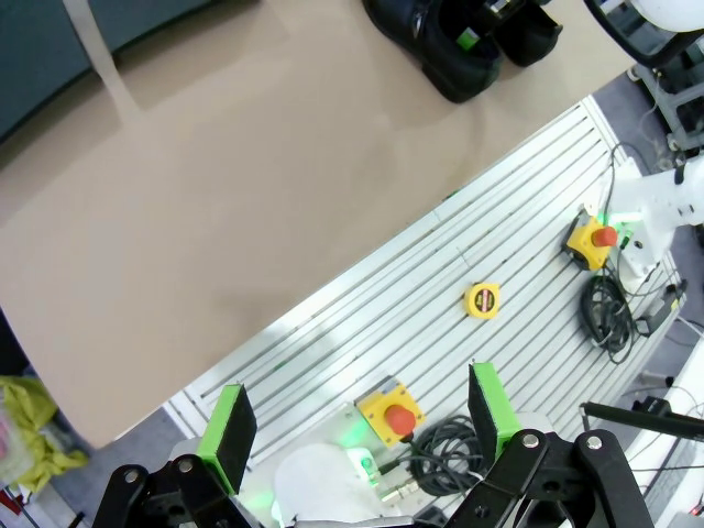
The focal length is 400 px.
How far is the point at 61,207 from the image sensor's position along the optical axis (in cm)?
38.9

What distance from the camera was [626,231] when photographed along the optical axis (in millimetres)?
686

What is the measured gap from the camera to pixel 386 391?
1.864 ft

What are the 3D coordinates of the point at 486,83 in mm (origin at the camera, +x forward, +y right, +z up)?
(459, 170, 241)

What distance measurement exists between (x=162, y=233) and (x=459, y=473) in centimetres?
58.5

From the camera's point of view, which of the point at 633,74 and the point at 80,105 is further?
the point at 633,74

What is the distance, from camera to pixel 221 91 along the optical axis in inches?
17.38

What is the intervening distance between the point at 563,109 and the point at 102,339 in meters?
0.74

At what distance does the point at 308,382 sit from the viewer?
0.59 meters

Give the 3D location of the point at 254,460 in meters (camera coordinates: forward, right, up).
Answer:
(0.558, -0.154, -0.293)

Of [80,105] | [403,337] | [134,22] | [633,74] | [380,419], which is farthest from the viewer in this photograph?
[633,74]

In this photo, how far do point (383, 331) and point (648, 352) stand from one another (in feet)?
2.21

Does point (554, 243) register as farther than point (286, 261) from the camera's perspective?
Yes

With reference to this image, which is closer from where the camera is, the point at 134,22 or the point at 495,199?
the point at 134,22

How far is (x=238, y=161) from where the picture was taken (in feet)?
1.46

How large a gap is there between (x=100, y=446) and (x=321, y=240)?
0.38 m

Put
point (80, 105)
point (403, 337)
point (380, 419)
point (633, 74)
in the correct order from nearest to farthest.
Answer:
1. point (80, 105)
2. point (380, 419)
3. point (403, 337)
4. point (633, 74)

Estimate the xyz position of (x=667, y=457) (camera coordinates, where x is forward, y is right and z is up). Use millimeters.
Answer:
(633, 705, -422)

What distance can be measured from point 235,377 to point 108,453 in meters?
1.07

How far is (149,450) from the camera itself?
1.20 meters

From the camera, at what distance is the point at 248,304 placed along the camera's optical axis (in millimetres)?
439

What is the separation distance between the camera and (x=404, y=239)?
632 millimetres

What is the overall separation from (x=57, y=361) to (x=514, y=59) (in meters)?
0.77
